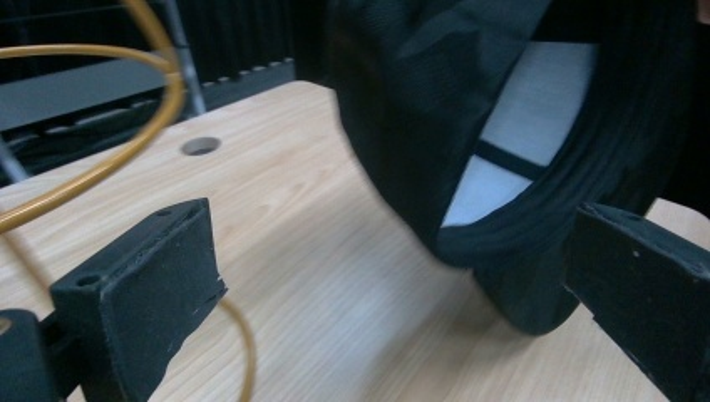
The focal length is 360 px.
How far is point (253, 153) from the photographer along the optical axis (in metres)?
0.458

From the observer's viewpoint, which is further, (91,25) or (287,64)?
(287,64)

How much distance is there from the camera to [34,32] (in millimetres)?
1453

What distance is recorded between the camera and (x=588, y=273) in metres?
0.085

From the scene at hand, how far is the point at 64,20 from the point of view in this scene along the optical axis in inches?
59.52

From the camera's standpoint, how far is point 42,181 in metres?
0.412

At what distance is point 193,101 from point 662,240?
1.952 meters

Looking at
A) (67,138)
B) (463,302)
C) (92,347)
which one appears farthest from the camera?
(67,138)

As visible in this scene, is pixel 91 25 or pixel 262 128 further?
pixel 91 25

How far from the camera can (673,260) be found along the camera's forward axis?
0.210 feet

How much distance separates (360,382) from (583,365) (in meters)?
0.146

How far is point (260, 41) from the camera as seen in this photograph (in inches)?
94.89

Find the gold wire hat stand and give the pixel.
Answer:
[171, 97]

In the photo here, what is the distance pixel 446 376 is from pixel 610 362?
0.110 metres

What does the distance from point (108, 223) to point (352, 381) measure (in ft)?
0.939

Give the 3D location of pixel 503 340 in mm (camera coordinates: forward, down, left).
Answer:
(252, 97, -103)

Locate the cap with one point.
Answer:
[417,126]

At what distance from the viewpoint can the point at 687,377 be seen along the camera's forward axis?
6.3 cm

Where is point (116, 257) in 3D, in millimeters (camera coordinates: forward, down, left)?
(61, 9, 41)
